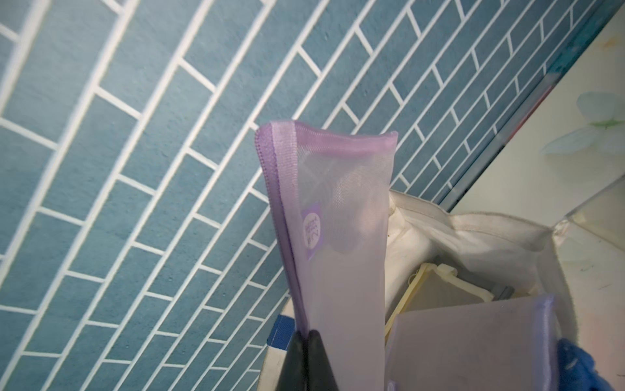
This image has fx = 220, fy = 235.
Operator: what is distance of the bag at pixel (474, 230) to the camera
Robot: Roughly 19.3 cm.
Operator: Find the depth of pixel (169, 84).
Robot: Approximately 21.2 cm.
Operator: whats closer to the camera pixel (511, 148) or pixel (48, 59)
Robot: Closer: pixel (48, 59)
